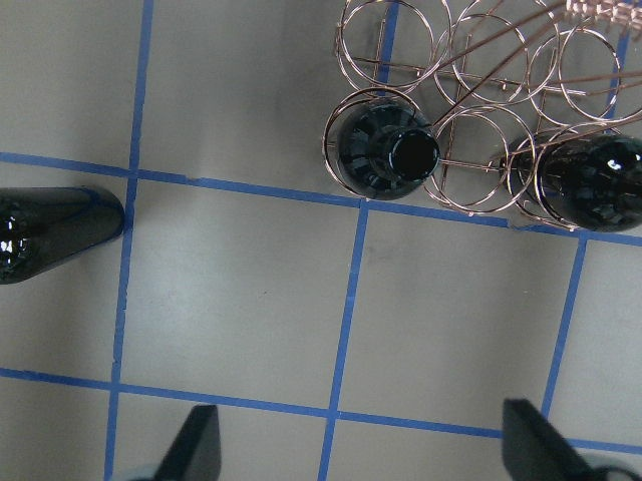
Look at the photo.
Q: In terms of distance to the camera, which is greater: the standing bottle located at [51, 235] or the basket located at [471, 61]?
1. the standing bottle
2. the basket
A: 2. the basket
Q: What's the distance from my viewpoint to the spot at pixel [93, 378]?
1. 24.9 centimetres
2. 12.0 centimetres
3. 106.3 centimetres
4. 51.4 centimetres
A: 4. 51.4 centimetres
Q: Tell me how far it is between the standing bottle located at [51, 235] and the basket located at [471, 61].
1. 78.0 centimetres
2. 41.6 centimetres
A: 2. 41.6 centimetres
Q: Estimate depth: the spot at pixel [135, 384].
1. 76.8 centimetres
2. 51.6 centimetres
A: 2. 51.6 centimetres
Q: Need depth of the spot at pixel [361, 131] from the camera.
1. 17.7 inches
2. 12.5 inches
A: 2. 12.5 inches
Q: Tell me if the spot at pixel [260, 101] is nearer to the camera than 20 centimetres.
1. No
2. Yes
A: 1. No
